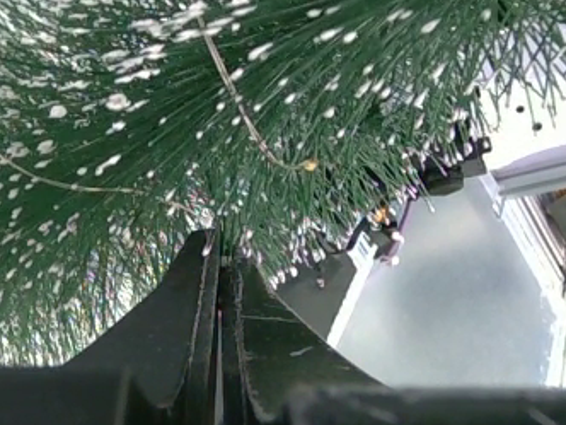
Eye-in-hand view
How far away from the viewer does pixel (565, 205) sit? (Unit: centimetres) Around 110.0 centimetres
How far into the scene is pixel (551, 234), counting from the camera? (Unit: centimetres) Around 109.8 centimetres
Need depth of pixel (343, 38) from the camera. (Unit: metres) Around 0.124 metres
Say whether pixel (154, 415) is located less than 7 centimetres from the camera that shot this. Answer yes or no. Yes
